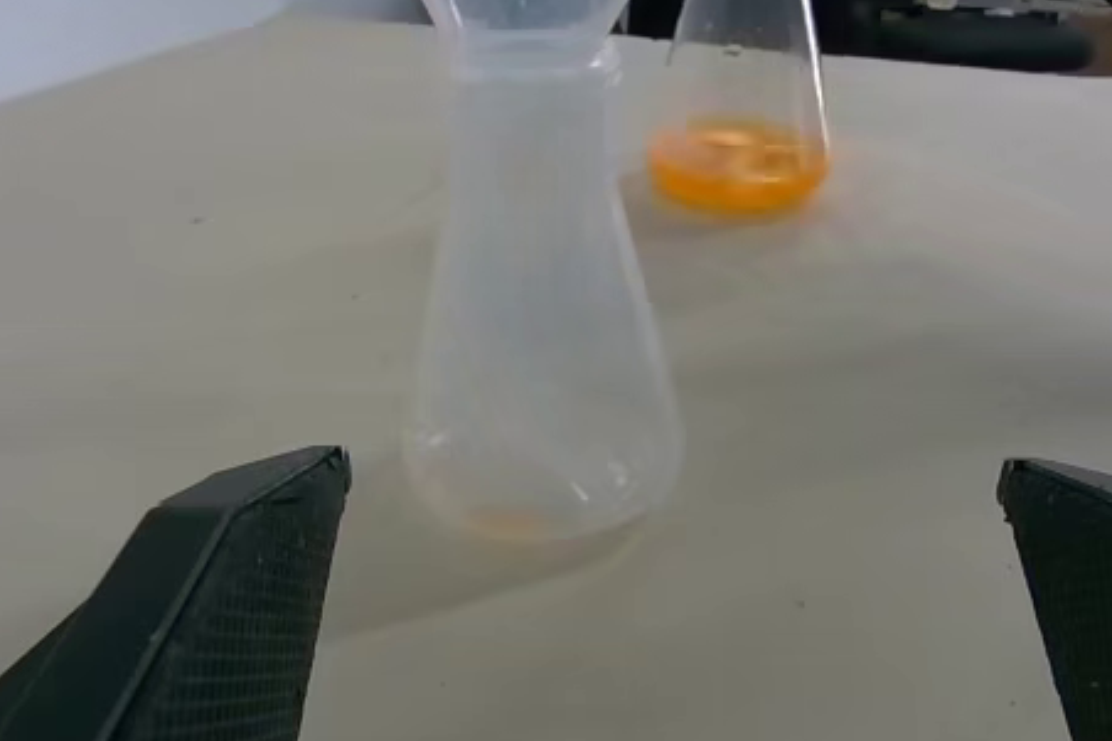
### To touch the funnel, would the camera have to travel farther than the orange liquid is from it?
no

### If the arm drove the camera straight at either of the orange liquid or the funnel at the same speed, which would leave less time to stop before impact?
the funnel

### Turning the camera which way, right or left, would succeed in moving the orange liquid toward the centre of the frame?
right

